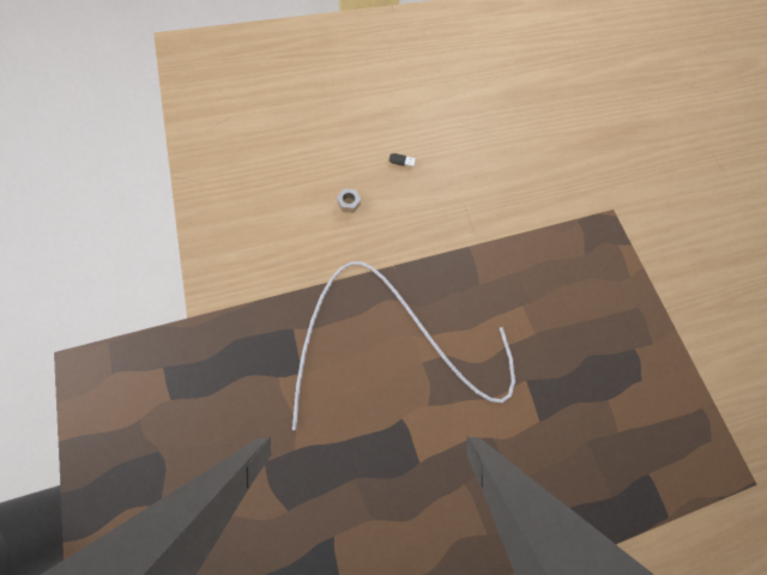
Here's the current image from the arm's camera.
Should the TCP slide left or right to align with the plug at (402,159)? Confirmed: right.
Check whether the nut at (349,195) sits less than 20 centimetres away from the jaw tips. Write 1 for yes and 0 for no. 0
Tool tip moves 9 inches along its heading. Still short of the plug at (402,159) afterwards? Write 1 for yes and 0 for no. 1
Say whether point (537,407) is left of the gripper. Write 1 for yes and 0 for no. 0
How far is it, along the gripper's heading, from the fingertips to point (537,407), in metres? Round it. Around 0.27 metres forward.
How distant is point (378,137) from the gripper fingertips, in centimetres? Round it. Something like 44 centimetres.
